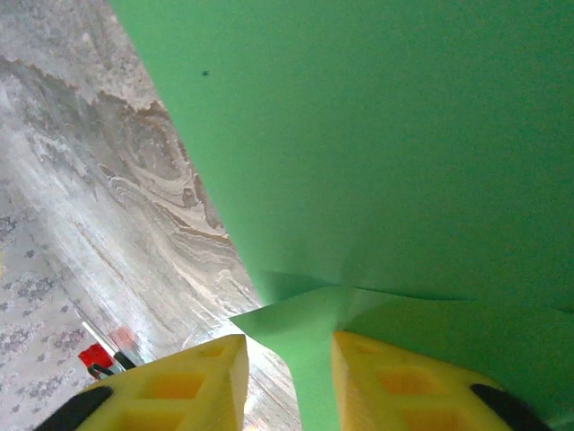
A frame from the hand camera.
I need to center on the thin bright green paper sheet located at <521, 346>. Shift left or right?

right

